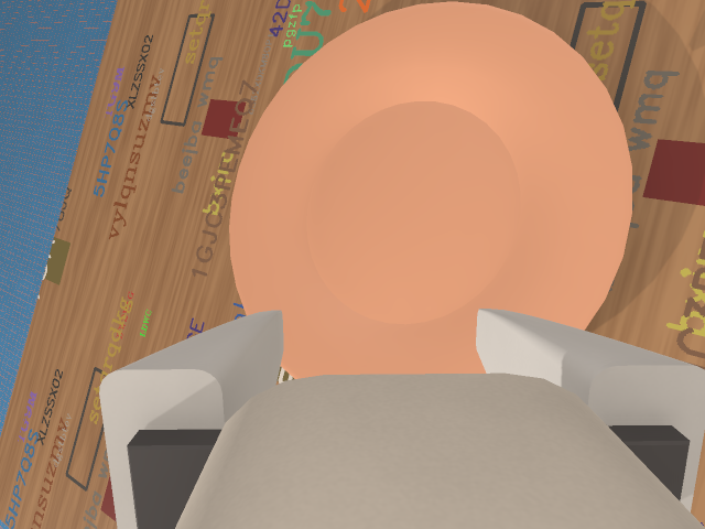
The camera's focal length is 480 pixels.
What depth does the camera see the plate at (x=430, y=192) at?
approx. 9.6 inches
What depth would a depth sensor at the camera report for the surface at (x=640, y=135)?
approx. 8.1 inches
Estimate how far from the lens the surface at (x=400, y=195) is.
approx. 9.9 inches
Is the surface at (x=375, y=309) or the surface at (x=108, y=236) the nearer one?
the surface at (x=375, y=309)
Estimate the true distance between the surface at (x=481, y=99) and the plate at (x=430, y=192).
approx. 2.0 inches
How much farther from the camera is the surface at (x=328, y=108) than the surface at (x=594, y=35)?
approx. 2.0 inches
